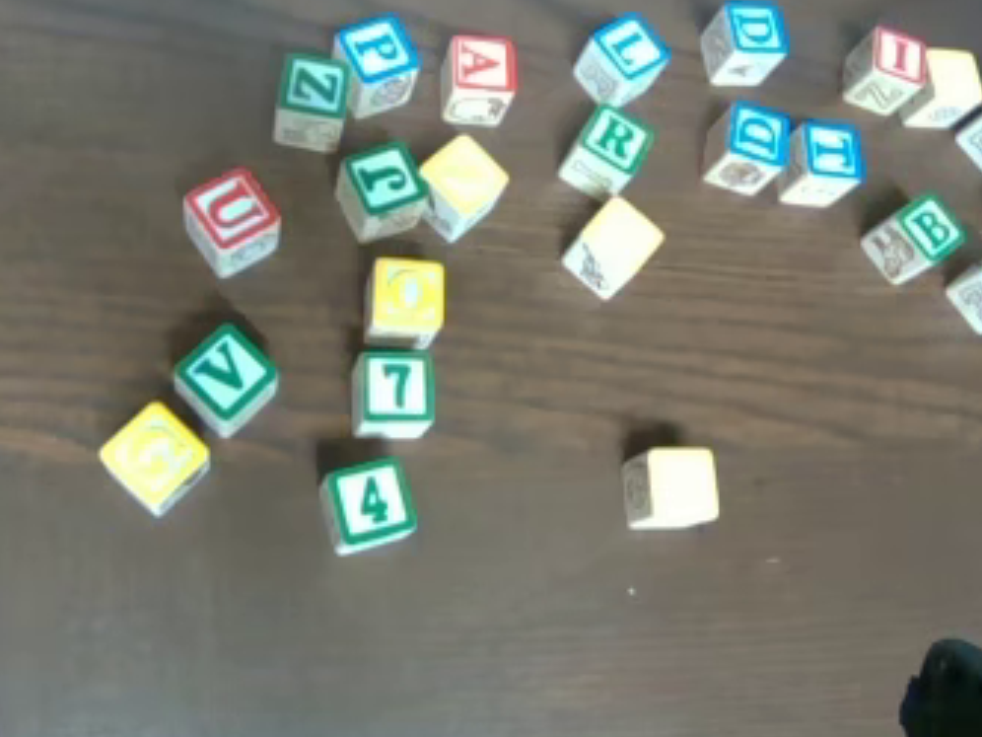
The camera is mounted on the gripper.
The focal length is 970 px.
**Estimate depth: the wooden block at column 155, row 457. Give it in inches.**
roughly 14.3 in

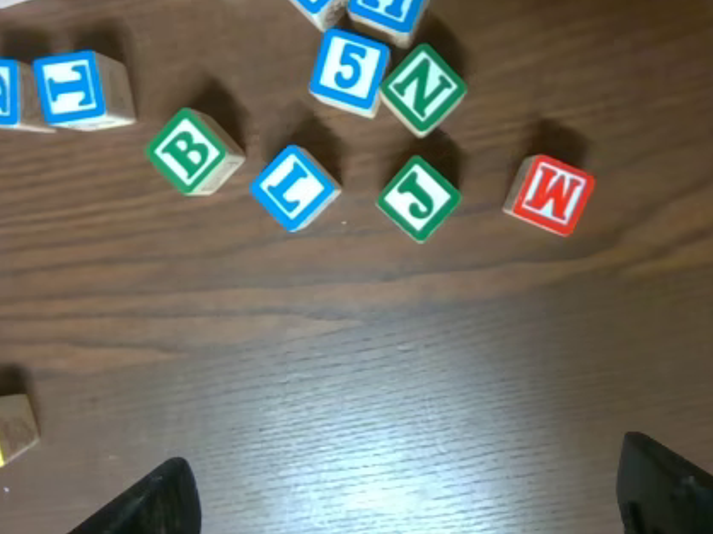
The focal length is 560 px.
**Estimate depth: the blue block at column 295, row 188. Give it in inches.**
roughly 10.3 in

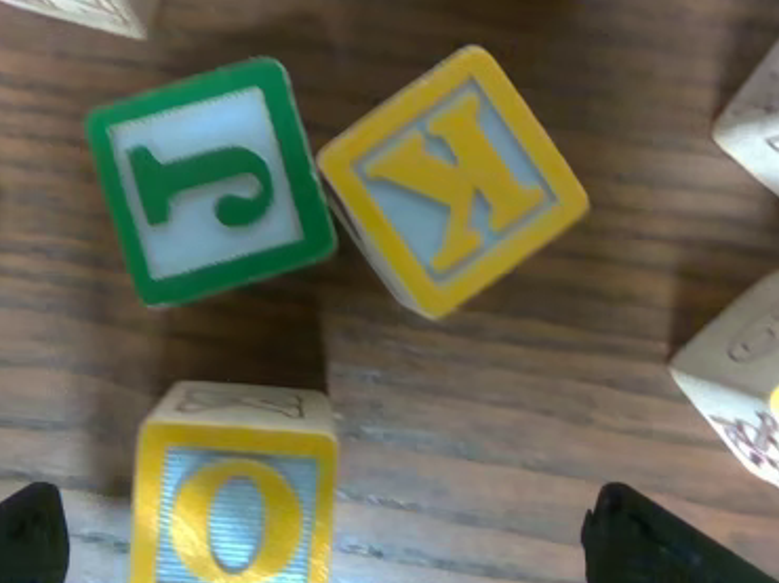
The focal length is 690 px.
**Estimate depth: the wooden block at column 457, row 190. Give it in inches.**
roughly 3.9 in

